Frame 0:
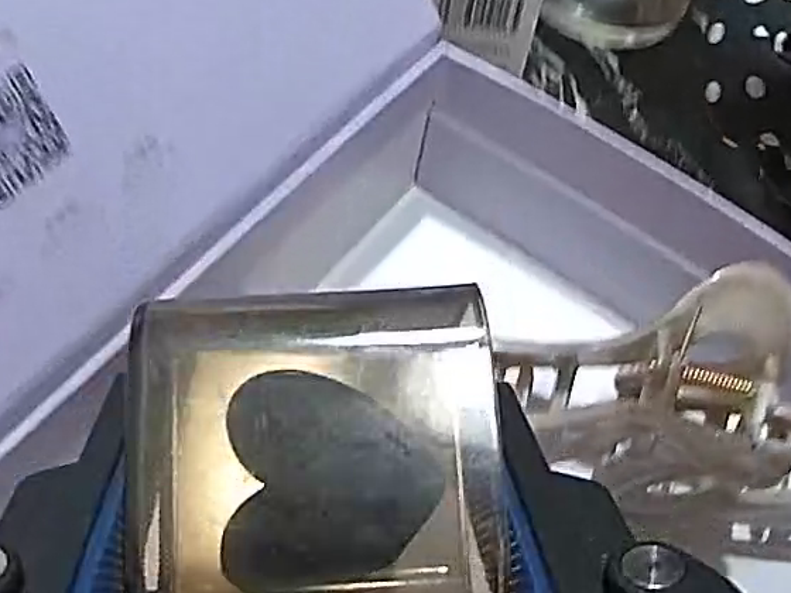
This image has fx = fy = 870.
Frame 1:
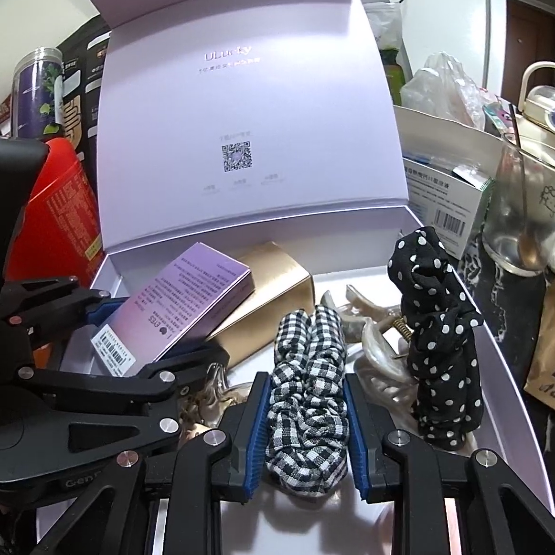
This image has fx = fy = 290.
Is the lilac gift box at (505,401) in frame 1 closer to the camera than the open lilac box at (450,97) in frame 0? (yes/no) yes
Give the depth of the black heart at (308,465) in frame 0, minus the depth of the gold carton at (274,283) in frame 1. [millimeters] -76mm
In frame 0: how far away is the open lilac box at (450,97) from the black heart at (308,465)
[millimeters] 151mm
